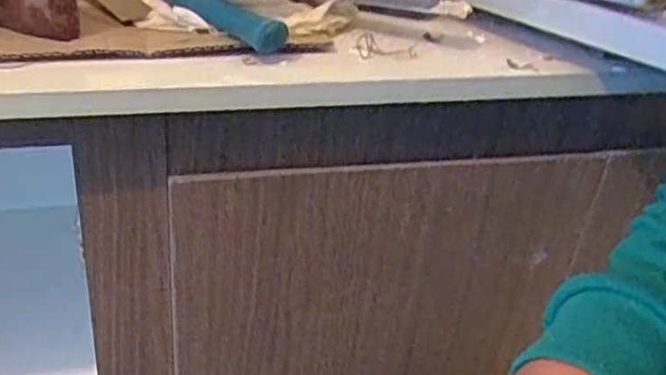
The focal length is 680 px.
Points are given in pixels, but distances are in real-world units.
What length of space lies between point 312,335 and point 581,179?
227mm

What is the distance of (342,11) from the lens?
485 mm

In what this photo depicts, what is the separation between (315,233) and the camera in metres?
0.476

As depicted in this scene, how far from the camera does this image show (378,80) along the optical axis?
16.53 inches

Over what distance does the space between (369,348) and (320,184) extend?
0.163 metres

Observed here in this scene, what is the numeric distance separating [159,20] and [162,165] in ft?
0.341

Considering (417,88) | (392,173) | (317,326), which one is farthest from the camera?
(317,326)

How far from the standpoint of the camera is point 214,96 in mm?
387

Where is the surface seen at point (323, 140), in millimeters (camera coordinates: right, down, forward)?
(-7, -32, 466)

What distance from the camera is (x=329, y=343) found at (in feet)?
1.744

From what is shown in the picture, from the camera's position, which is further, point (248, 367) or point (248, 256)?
point (248, 367)

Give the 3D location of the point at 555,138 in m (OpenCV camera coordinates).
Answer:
(0.154, -0.033, 0.509)

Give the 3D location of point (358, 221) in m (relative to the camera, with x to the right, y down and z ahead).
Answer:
(0.017, 0.024, 0.482)

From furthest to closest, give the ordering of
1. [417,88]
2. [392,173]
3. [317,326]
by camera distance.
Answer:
[317,326] > [392,173] > [417,88]

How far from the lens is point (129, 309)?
49.6 cm

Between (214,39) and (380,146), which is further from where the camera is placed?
(380,146)

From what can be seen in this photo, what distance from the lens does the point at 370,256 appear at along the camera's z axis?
49.9 cm

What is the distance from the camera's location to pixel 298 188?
45.4 cm

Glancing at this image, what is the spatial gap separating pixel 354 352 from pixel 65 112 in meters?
0.297

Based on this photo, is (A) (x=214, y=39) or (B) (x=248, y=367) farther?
(B) (x=248, y=367)

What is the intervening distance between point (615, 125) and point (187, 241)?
31.2cm

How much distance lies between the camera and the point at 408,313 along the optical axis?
0.536m

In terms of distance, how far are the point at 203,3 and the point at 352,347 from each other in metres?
0.282
